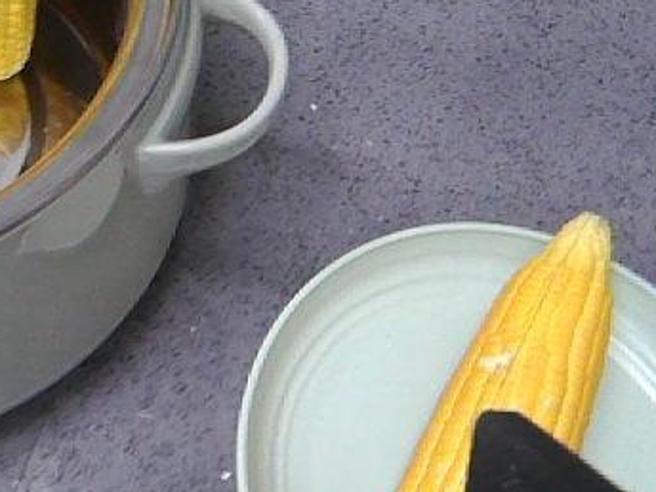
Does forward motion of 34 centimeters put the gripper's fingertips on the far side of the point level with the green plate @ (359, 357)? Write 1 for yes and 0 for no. 1
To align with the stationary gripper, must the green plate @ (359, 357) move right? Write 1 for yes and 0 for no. 0
